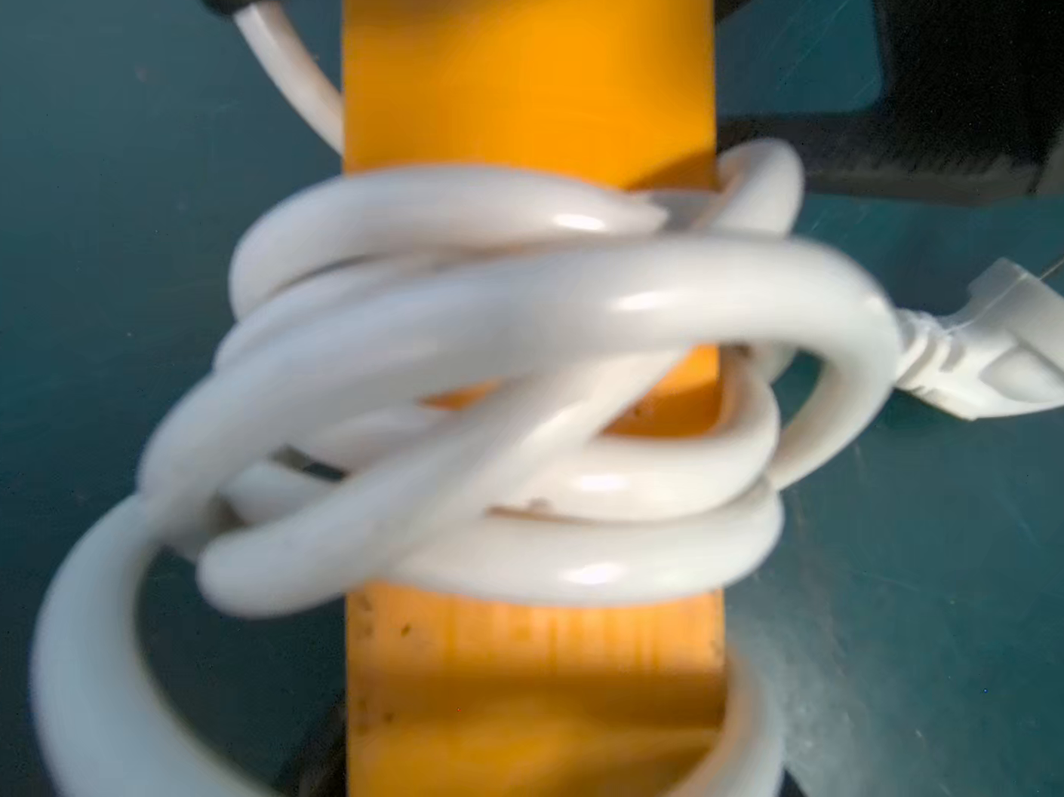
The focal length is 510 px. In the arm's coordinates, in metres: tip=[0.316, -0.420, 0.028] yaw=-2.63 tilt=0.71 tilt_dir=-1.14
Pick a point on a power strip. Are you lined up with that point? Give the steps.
Power strip: at (530, 50)
Going straight down, the gripper lands at: (524, 667)
Offset right in the picture ≈ -0.003 m
Offset up in the picture ≈ 0.076 m
Picture right, in the arm's axes = (cos(yaw), sin(yaw)) = (cos(-2.63), sin(-2.63)) = (-0.872, -0.490)
Picture up, in the arm's axes = (-sin(yaw), cos(yaw)) = (0.490, -0.872)
Move = offset right * picture right + offset up * picture up = -0.003 * (-0.872, -0.490) + 0.076 * (0.490, -0.872) = (0.040, -0.065) m
New position = tip + move = (0.316, -0.420) + (0.040, -0.065) = (0.356, -0.485) m
Length of the move = sqrt(0.040^2 + (-0.065)^2) = 0.076 m
Lined up (within 0.02 m)? 0.076 >= 0.02, so no
